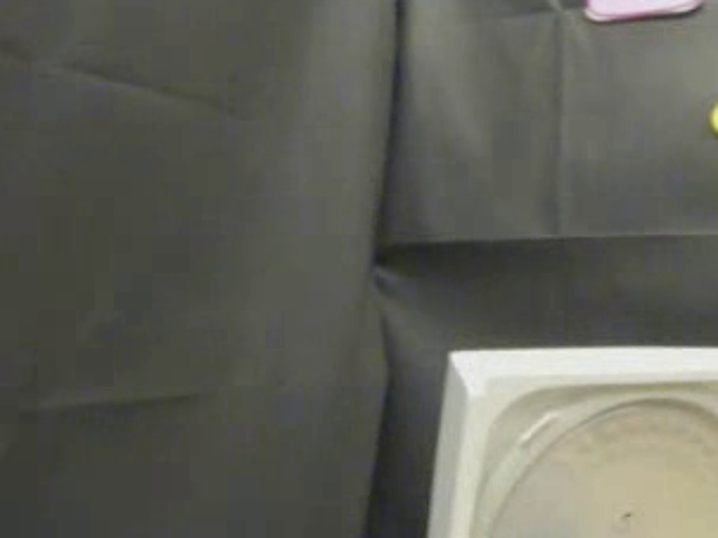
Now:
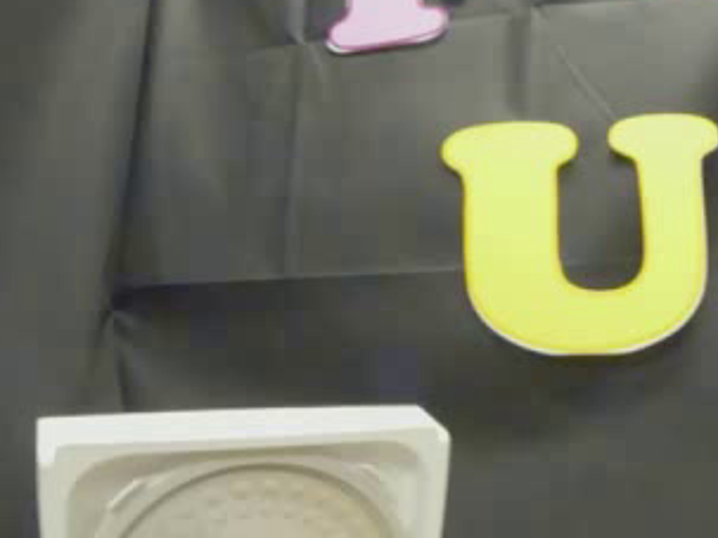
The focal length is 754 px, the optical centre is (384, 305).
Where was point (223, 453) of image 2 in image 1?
[633, 387]
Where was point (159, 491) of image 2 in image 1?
[567, 424]
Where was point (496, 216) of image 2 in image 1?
out of view
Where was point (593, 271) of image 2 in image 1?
out of view
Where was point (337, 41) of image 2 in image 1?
[596, 9]
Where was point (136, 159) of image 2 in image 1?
[395, 122]
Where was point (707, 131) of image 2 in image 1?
out of view
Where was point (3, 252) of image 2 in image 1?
[277, 208]
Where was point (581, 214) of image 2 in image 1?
out of view
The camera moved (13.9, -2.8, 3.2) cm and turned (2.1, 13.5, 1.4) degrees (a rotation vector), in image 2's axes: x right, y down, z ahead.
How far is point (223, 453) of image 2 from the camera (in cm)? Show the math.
Same point in image 1: (633, 387)
Lens distortion: too large to triangulate
Depth: about 42.3 cm
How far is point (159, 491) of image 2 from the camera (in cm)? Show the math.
Same point in image 1: (567, 424)
Lens distortion: too large to triangulate
Depth: about 41.3 cm
